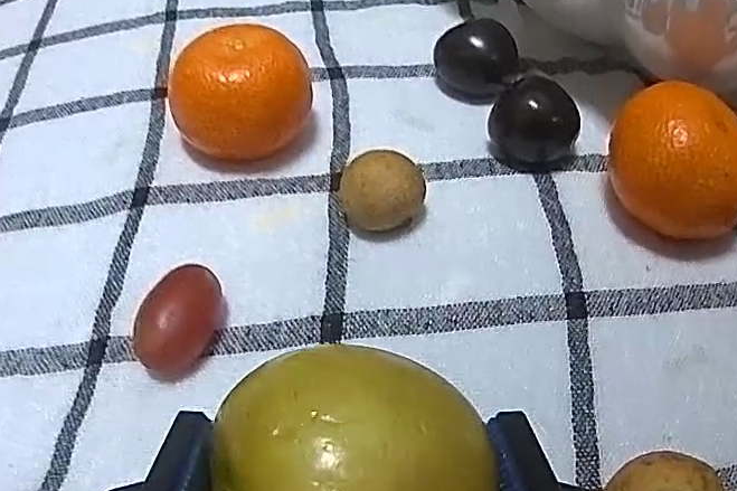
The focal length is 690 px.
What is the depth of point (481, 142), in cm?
21.3
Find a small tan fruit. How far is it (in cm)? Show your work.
Pixel: (383, 189)
Edges: (336, 192), (426, 192)
Apparent size = 426 − 336 = 90 px
True size ≈ 2.4 cm
Distance from the camera = focal length × true size / apparent size = 690 × 2.4 / 90 = 18.4 cm
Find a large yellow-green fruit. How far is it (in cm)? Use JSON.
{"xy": [355, 489], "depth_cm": 8.8}
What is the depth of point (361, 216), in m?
0.183
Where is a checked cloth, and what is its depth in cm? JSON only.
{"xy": [22, 187], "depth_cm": 20.7}
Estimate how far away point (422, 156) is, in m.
0.210
